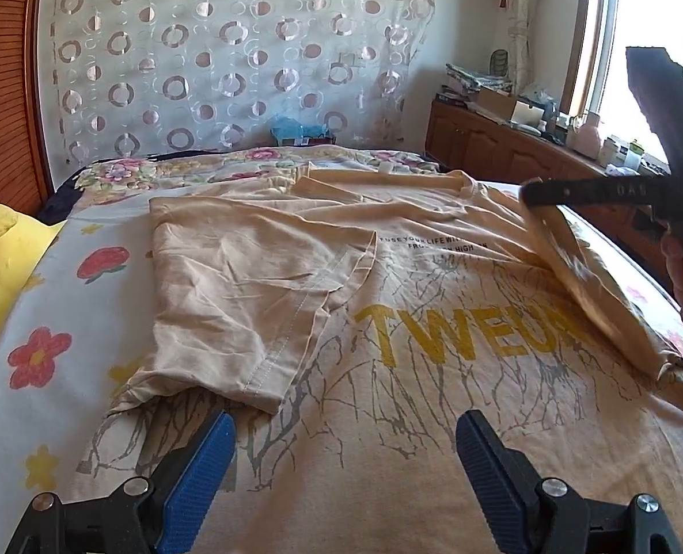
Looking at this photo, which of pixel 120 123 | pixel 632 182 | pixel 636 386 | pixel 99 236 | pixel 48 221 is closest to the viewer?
pixel 632 182

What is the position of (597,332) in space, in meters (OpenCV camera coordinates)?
(0.204, 0.037, 0.227)

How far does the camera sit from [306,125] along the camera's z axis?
2.00m

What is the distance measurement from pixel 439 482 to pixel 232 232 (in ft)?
0.75

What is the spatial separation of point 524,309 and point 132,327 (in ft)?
0.90

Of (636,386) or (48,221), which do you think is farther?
(48,221)

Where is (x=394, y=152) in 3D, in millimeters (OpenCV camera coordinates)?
(236, -574, 1547)

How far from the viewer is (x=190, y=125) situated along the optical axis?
1.79 metres

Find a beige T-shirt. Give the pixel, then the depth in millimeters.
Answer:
[364,491], 128 millimeters

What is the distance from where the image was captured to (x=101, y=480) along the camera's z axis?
103 millimetres

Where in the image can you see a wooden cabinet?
(497, 140)

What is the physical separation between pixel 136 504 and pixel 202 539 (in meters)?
0.07

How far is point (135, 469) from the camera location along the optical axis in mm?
117

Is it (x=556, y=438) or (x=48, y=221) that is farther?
(x=48, y=221)

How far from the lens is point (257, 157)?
4.339 feet

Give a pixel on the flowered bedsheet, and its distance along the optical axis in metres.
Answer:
(48,285), 0.223 metres

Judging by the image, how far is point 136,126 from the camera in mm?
1669

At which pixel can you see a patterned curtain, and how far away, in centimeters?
[238, 47], 162.3 centimeters

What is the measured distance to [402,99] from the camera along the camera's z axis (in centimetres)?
204.9

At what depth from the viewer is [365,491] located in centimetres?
12.8

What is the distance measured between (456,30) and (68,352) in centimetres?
258.5
